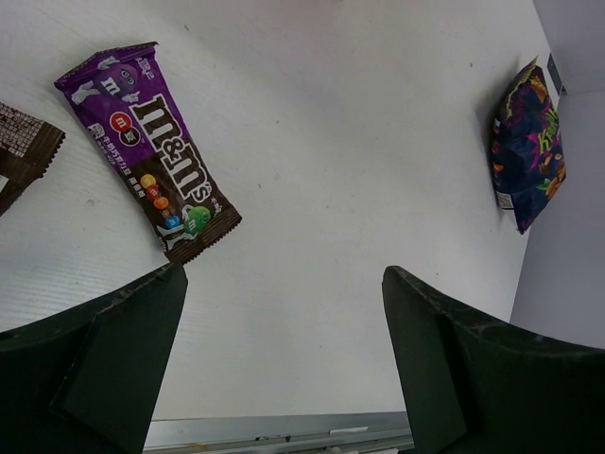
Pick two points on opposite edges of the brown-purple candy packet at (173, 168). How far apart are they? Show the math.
Actual size: about 13.3 cm
Edge pixels: (97, 52), (219, 238)
Size in the image = sqrt((219 - 97)^2 + (238 - 52)^2) = 222 px
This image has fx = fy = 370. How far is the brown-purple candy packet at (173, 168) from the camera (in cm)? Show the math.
Depth = focal length * actual size / size in the image = 370 * 13.3 / 222 = 22.2 cm
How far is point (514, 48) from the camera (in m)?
0.600
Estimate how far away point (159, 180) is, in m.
0.229
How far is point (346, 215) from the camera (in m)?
0.374
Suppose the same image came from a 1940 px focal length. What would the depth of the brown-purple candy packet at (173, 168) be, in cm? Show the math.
Depth = focal length * actual size / size in the image = 1940 * 13.3 / 222 = 116.2 cm
